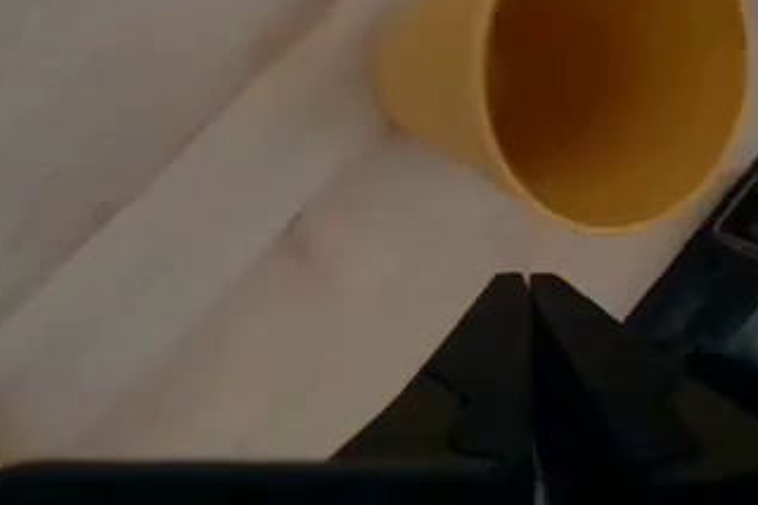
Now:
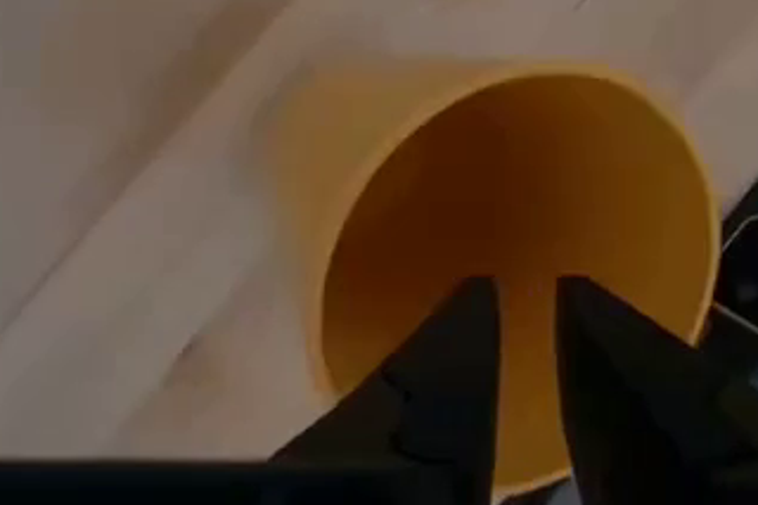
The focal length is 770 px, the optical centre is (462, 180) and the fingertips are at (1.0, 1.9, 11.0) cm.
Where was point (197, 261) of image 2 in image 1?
[307, 147]
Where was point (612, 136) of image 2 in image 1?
out of view
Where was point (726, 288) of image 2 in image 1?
[740, 223]
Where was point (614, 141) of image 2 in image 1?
out of view
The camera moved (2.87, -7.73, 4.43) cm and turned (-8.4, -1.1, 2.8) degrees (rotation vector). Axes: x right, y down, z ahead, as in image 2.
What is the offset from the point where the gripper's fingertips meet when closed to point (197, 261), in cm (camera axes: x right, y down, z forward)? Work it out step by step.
In image 1: (307, 147)
Lens distortion: small
Corrected for the turn = (307, 147) rotated by (8.4, 1.1, -2.8) degrees = (316, 40)
Parallax in y = 40 − 261 = -221 px
Pixels from centre = 40 − 180 = -140 px
Depth = (focal length × move down − pixels from centre × move ahead) ÷ parallax = (770 × (-7.73) − (-140) × 4.43) ÷ (-221) = (-5952.1 − (-620.2)) ÷ (-221) = -5331.9 ÷ (-221) = 24.1 cm
Right of the camera = (x − centre x) × depth ÷ focal length = (197 − 462) × 24.1 ÷ 770 = -8.3 cm
Down from the camera = (y − centre y) × depth ÷ focal length = (261 − 180) × 24.1 ÷ 770 = 2.5 cm
From the fingertips = (right, down, depth) − fingertips = (-8.3, 2.5, 24.1) − (1.0, 1.9, 11.0) = (-9.3, 0.6, 13.1) cm
Between the fingers? no
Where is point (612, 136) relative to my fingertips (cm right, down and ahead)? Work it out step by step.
In image 1: out of view, so can't triangulate
Depth ≈ 16.3 cm
Right of the camera = (x − centre x) × depth ÷ focal length = (612 − 462) × 16.3 ÷ 770 = 3.2 cm
Down from the camera = (y − centre y) × depth ÷ focal length = (136 − 180) × 16.3 ÷ 770 = -0.9 cm
From the fingertips = (right, down, depth) − fingertips = (3.2, -0.9, 16.3) − (1.0, 1.9, 11.0) = (2.2, -2.8, 5.3) cm
Between the fingers? no
